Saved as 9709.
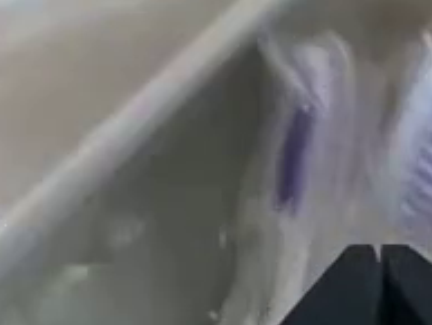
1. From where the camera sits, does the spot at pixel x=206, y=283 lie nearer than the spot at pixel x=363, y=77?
no
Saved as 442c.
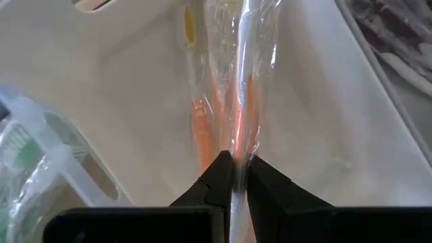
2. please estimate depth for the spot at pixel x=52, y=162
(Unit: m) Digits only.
0.110
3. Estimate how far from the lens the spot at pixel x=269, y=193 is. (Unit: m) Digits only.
0.068
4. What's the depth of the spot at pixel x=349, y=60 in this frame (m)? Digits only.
0.168
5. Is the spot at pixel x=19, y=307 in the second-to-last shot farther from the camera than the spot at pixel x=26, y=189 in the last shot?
yes
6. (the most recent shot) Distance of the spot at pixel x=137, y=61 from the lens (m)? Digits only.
0.159
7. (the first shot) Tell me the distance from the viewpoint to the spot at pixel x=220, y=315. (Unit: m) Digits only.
0.179
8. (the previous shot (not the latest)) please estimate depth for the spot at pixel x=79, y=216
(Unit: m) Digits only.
0.179
